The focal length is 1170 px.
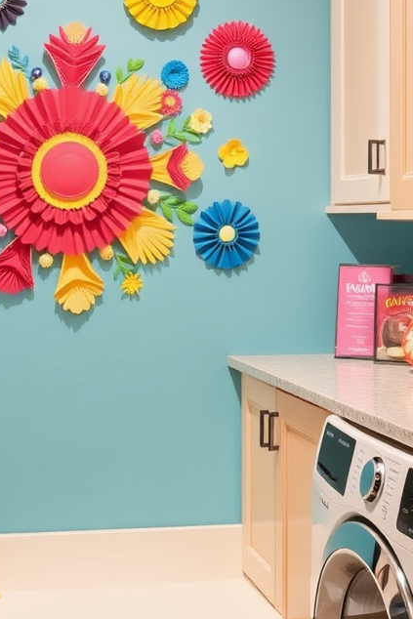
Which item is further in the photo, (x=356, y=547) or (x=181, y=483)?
(x=181, y=483)

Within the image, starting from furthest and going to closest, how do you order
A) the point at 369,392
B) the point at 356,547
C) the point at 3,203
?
the point at 3,203 > the point at 369,392 > the point at 356,547

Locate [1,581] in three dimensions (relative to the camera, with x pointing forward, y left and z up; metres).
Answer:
(3.12, 0.54, -0.72)

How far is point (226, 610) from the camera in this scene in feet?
9.47

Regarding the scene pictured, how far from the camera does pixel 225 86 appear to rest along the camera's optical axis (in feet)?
10.6

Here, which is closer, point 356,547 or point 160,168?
point 356,547

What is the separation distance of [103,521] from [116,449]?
200mm

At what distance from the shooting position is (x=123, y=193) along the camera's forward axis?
3.15 meters

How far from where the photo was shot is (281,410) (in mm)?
2833

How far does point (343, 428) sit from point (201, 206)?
118 cm

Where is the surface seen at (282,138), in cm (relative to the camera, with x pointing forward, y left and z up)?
(329, -21, 48)

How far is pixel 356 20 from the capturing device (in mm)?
3101

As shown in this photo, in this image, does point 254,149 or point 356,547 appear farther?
point 254,149

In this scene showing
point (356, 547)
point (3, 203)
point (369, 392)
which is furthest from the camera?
point (3, 203)

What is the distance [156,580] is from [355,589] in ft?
3.86

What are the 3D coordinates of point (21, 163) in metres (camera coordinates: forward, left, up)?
(3.09, 0.49, 0.39)

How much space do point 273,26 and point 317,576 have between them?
1.63m

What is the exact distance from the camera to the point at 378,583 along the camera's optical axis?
1946mm

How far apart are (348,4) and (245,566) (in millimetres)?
1554

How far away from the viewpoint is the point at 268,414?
290 centimetres

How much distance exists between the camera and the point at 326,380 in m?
2.69

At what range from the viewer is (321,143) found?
332 cm

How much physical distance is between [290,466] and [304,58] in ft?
3.94
